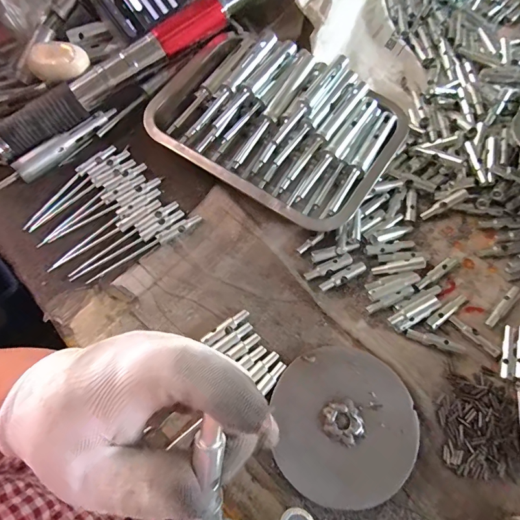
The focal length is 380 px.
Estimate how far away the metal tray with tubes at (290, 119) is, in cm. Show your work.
Opposite edges: (189, 61), (380, 176)
True span across the line of sight ≈ 24.3 cm
Apparent span = √((380 − 189)² + (176 − 61)²) = 223 px
Depth = focal length × true span / apparent span = 380 × 24.3 / 223 = 41.4 cm
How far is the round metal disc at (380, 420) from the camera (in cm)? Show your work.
Opposite edges: (345, 347), (345, 510)
True span across the line of sight ≈ 14.2 cm
Apparent span = 510 − 347 = 163 px
Depth = focal length × true span / apparent span = 380 × 14.2 / 163 = 33.1 cm
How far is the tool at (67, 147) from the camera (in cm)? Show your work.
Opposite edges: (16, 173), (116, 112)
True span across the line of sight ≈ 13.2 cm
Apparent span = √((116 − 16)² + (173 − 112)²) = 117 px
Depth = focal length × true span / apparent span = 380 × 13.2 / 117 = 42.9 cm
